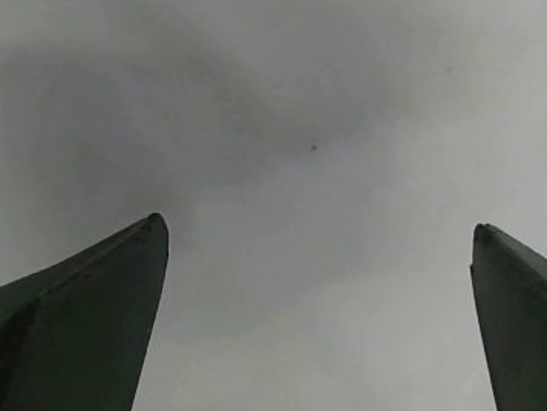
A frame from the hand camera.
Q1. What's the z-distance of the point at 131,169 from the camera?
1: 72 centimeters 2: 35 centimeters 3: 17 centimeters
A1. 3

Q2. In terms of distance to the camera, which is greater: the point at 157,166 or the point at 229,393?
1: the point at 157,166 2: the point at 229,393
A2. 2

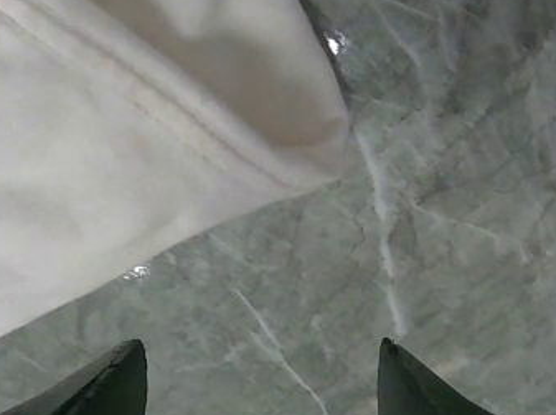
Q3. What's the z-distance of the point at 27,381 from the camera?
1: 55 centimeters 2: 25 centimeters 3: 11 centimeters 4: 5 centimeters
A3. 2

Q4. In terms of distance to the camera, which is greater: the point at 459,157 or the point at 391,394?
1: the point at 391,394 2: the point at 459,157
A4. 2

